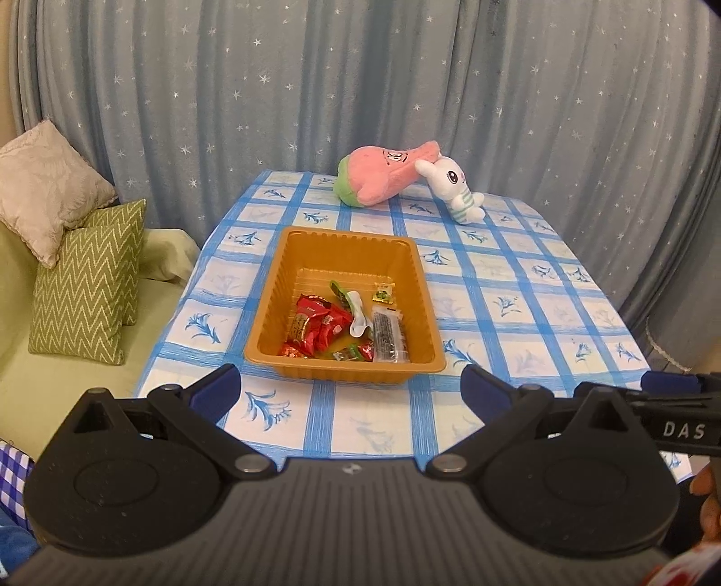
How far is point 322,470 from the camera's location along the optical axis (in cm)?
5.8

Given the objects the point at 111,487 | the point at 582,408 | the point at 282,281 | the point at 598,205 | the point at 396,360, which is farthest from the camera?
the point at 598,205

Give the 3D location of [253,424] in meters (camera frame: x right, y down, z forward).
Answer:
(-0.107, 0.153, 0.335)

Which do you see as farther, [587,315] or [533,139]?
[533,139]

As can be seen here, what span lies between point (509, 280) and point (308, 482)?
24.43 inches

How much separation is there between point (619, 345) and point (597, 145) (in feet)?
2.496

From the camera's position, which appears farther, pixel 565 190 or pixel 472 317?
pixel 565 190

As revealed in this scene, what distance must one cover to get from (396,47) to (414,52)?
0.094 m

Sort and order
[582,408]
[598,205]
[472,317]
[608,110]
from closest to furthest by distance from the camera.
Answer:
1. [582,408]
2. [472,317]
3. [608,110]
4. [598,205]

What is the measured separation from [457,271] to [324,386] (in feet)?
1.128

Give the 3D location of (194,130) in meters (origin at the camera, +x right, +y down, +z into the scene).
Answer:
(-0.462, -0.456, 0.844)

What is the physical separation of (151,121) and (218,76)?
0.288m

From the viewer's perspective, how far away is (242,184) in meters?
0.983

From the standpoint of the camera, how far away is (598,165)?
0.903 meters

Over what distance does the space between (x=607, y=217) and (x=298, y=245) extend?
121.5 cm

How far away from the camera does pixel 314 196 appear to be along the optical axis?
783mm

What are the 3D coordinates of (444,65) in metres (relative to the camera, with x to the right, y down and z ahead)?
(0.237, -0.560, 0.700)

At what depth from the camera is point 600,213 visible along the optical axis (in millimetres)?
1031

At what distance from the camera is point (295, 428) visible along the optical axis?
339mm

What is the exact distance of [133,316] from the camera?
32.75 inches

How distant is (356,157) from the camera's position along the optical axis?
2.326 ft

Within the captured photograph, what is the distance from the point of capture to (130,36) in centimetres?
64.6

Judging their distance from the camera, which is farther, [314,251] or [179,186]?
[179,186]
